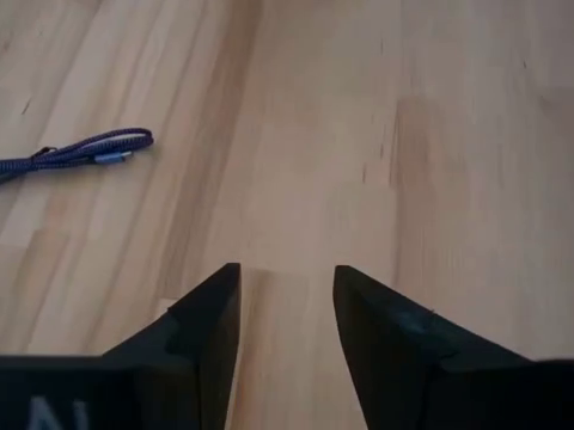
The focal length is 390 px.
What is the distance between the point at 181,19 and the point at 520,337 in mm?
332

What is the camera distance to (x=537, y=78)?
0.289 meters

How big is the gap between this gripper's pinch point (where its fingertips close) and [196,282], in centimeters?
13.5

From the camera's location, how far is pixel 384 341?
0.076m

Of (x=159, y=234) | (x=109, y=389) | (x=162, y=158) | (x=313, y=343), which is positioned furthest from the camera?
(x=162, y=158)

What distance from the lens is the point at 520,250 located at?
0.239 m

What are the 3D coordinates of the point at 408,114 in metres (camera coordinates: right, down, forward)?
(0.084, -0.071, 0.278)

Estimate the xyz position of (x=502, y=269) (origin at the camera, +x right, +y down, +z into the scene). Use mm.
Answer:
(125, 32, 234)

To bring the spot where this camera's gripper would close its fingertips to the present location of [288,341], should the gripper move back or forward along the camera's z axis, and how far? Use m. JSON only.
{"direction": "forward", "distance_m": 0.107}

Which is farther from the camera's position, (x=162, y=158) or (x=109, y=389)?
(x=162, y=158)

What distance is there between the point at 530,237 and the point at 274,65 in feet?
0.686

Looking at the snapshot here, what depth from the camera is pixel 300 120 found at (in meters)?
0.277

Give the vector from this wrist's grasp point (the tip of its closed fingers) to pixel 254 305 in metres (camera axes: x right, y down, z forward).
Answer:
(-0.021, 0.033, 0.115)

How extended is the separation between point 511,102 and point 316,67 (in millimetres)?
139

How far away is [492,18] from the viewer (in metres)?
0.313

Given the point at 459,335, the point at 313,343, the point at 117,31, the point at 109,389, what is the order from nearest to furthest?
the point at 109,389 → the point at 459,335 → the point at 313,343 → the point at 117,31

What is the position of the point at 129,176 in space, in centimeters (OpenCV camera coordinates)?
(-10.9, -2.7, 25.9)

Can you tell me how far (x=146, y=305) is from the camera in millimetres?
225

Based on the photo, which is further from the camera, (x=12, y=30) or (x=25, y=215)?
(x=12, y=30)

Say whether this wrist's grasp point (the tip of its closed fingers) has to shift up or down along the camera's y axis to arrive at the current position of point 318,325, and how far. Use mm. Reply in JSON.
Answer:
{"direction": "down", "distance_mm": 43}

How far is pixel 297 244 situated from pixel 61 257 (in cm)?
15.0

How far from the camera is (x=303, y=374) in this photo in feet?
0.691

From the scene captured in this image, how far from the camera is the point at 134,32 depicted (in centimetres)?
31.3

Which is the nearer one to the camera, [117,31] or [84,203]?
[84,203]

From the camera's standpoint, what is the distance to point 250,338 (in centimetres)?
21.8

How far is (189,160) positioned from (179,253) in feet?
0.221

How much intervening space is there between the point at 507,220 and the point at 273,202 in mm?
144
